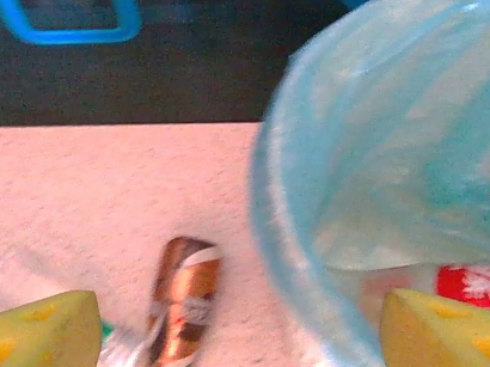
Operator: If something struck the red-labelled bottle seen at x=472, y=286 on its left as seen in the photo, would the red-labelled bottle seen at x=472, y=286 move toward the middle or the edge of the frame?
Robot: The edge
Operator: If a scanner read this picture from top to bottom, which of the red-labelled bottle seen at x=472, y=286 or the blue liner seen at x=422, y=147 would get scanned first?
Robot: The blue liner
